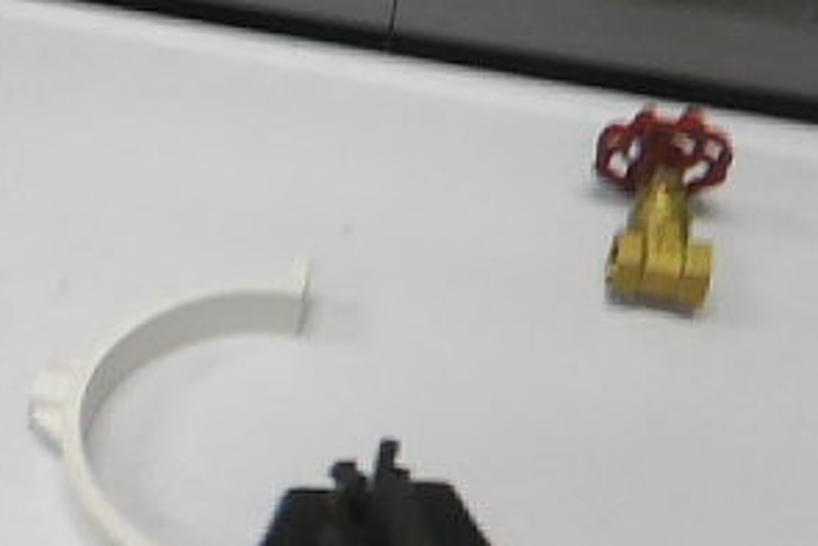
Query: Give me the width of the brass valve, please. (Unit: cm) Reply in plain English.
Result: About 3.0 centimeters.
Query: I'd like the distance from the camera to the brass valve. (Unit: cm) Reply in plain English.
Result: I'd estimate 48.6 centimeters.
